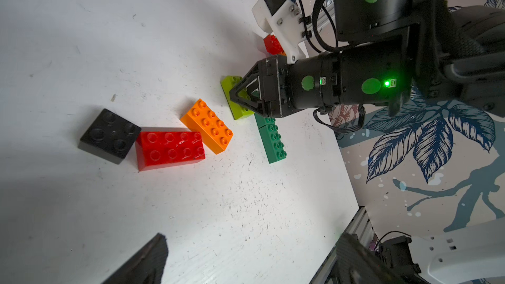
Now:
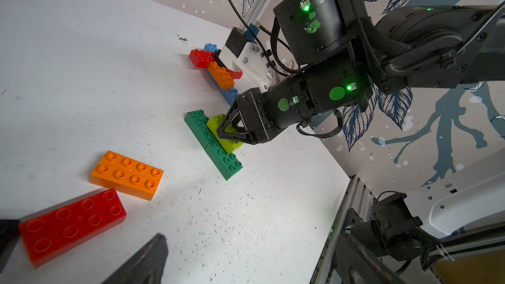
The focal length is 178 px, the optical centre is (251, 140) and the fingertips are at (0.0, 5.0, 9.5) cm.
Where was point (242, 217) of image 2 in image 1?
[275, 200]
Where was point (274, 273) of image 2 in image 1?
[288, 258]
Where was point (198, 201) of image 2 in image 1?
[247, 171]
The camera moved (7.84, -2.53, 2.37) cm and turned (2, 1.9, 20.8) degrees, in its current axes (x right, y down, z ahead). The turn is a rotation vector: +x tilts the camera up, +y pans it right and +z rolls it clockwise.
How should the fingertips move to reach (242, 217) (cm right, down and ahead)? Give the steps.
Match in image 1: (275, 200)
Lens distortion: small
Without the rotation = (275, 200) rotated by (-2, -1.9, -20.8) degrees = (290, 195)
Parallax in x = 290 − 242 = 48 px
Pixels from centre = 290 − 251 = 39 px
Depth = (focal length × move right − pixels from centre × move ahead) / parallax = (178 × 7.84 − 39 × 2.37) / 48 = (1395.52 − 92.43) / 48 = 1303.09 / 48 = 27.1 cm
Right of the camera ≈ -1.4 cm
Down from the camera ≈ 10.9 cm
From the fingertips = (right, down, depth) − fingertips = (-1.4, 10.9, 27.1) − (0.0, 5.0, 9.5) = (-1.4, 5.9, 17.6) cm
Is that point where the fingertips would close? no
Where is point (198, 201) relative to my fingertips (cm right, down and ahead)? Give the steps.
Match in image 1: (247, 171)
Lens distortion: small
Without the rotation = (247, 171) rotated by (-2, -1.9, -20.8) degrees = (254, 178)
Parallax in x = 254 − 198 = 56 px
Pixels from centre = 254 − 251 = 3 px
Depth = (focal length × move right − pixels from centre × move ahead) / parallax = (178 × 7.84 − 3 × 2.37) / 56 = (1395.52 − 7.11) / 56 = 1388.41 / 56 = 24.8 cm
Right of the camera ≈ -7.5 cm
Down from the camera ≈ 7.9 cm
From the fingertips = (right, down, depth) − fingertips = (-7.5, 7.9, 24.8) − (0.0, 5.0, 9.5) = (-7.5, 2.9, 15.3) cm
Is that point where the fingertips would close? no
